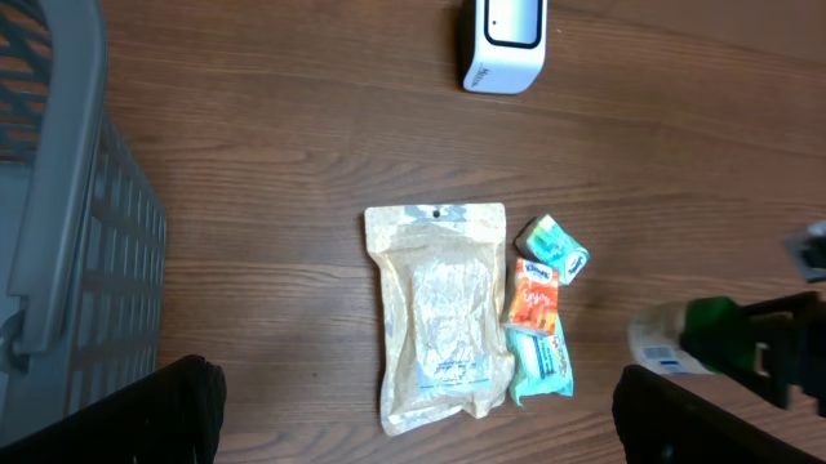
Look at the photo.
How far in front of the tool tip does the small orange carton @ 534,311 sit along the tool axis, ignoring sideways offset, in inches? For the fingertips to be even with the small orange carton @ 534,311, the arm must advance 11.3in.
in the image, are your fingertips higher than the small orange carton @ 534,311 No.
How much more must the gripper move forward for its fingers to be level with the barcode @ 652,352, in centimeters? Looking down the gripper's axis, the fingertips are behind the barcode @ 652,352 by 23.3cm.
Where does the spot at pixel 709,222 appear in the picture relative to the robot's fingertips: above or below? In the picture, the spot at pixel 709,222 is above the robot's fingertips.
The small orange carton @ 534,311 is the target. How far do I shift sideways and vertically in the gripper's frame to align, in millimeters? The alignment correction needed for the small orange carton @ 534,311 in the gripper's own frame is 125mm right and 193mm down.
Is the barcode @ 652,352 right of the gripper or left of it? The barcode @ 652,352 is positioned to the gripper's right.
